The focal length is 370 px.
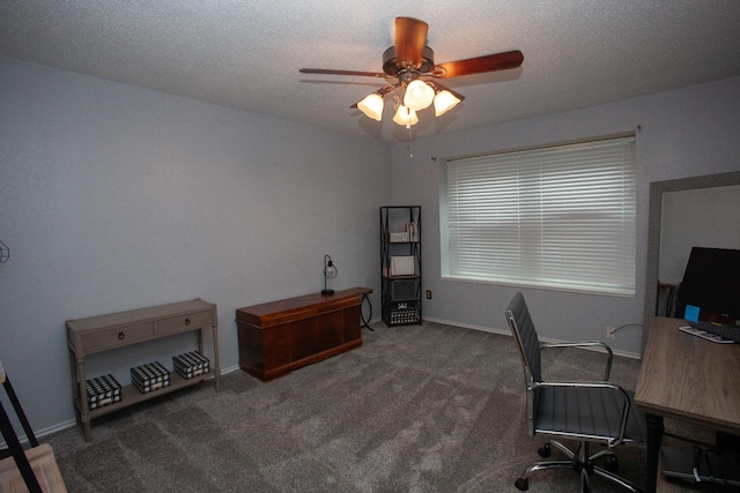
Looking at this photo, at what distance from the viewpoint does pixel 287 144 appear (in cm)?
374

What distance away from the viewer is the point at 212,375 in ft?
9.82

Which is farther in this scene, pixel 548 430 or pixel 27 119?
pixel 27 119

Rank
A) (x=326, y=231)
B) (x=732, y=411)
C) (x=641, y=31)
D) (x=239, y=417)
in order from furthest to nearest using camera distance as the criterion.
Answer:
(x=326, y=231) → (x=239, y=417) → (x=641, y=31) → (x=732, y=411)

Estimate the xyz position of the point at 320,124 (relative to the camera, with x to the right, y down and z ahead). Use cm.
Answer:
(-52, -131, 389)

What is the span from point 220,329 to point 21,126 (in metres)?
1.98

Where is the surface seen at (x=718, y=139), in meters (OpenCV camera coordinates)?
(2.78, -0.86, 2.91)

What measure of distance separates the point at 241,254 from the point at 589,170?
11.6 feet

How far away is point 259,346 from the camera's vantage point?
3.12 meters

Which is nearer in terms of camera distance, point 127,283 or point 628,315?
point 127,283

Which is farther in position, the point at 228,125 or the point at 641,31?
the point at 228,125

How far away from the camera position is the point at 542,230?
401 cm

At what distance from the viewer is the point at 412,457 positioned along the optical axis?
6.83 feet

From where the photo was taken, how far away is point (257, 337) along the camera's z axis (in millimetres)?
3148

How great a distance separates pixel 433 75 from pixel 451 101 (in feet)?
0.63

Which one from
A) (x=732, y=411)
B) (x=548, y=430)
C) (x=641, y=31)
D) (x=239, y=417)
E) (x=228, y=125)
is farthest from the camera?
(x=228, y=125)

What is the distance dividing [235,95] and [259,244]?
1340 millimetres

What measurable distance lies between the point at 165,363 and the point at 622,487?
3111mm

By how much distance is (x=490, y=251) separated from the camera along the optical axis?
174 inches

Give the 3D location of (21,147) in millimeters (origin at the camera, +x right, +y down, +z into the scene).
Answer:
(-2175, -620, 2277)

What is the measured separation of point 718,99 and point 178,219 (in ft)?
14.5

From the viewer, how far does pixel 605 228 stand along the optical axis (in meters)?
3.62

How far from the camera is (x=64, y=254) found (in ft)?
8.02
